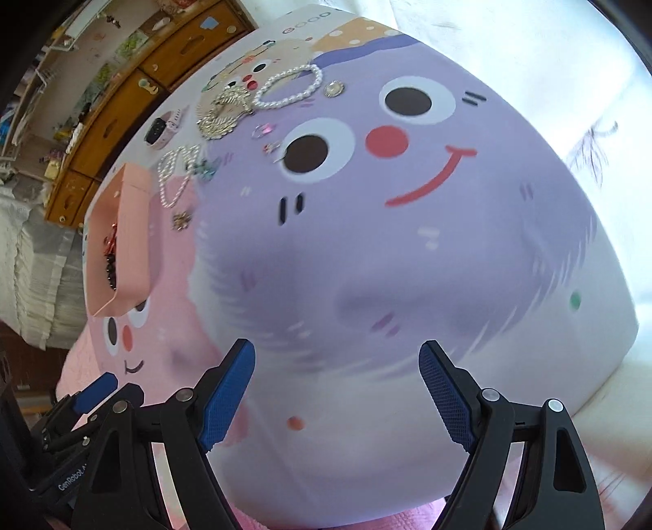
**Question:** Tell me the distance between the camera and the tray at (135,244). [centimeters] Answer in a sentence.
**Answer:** Seen from the camera, the tray at (135,244) lies at a depth of 21.5cm.

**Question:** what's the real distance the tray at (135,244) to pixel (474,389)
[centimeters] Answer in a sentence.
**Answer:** A string stretched from the tray at (135,244) to pixel (474,389) would measure 32.2cm.

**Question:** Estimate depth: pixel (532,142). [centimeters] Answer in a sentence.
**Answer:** Pixel (532,142) has a depth from the camera of 14.1cm.

